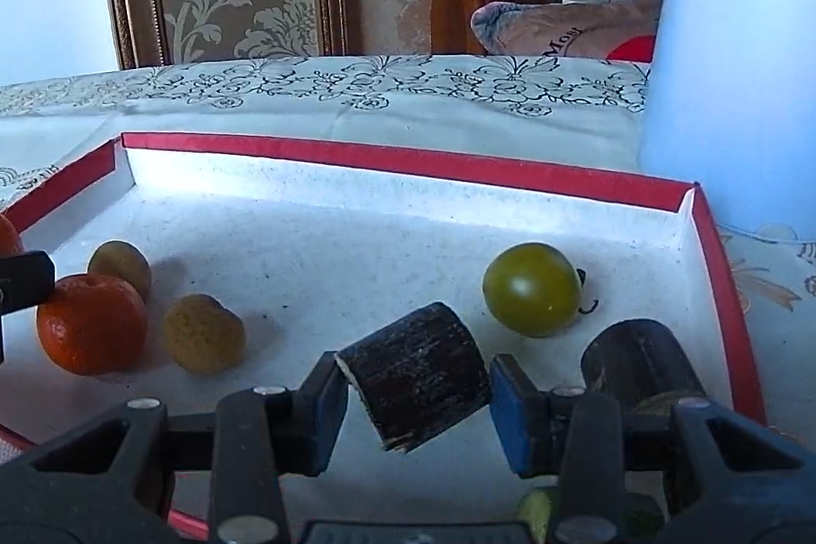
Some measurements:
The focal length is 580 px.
**Question:** How wide do my fingers need to spread to hold the green tomato?
**Answer:** 36 millimeters wide.

**Question:** Of the green tomato and the white kettle, which has the smaller depth?
**Answer:** Looks like the green tomato.

**Question:** what is distance between the green tomato at pixel (532, 289) and the shallow red-rimmed tray at pixel (412, 169)
**Answer:** Roughly 103 millimeters in a straight line.

